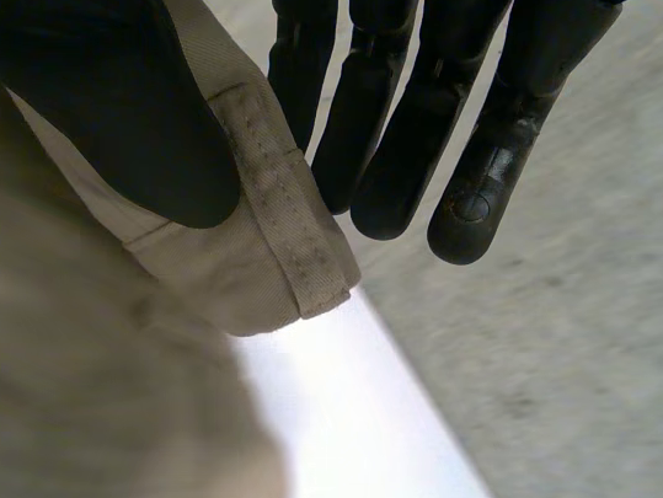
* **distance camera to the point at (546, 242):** 0.482 m
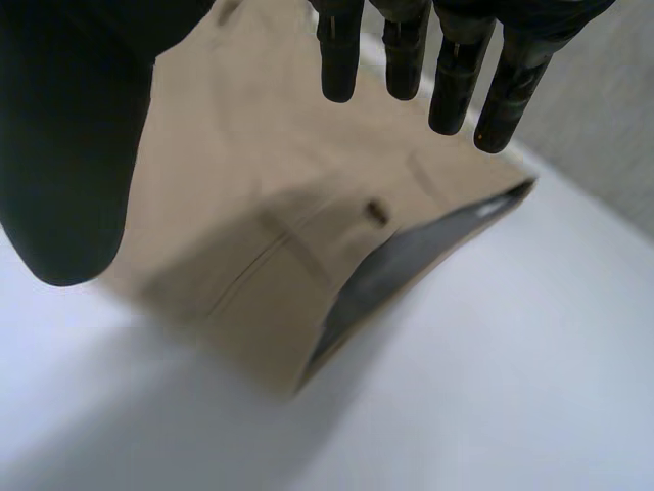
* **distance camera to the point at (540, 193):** 0.508 m
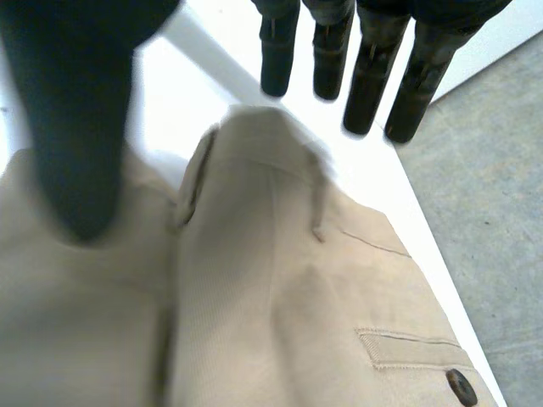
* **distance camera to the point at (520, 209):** 0.600 m
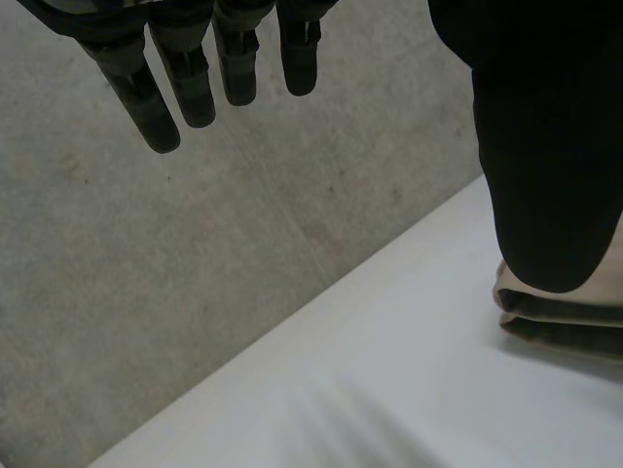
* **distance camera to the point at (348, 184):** 0.732 m
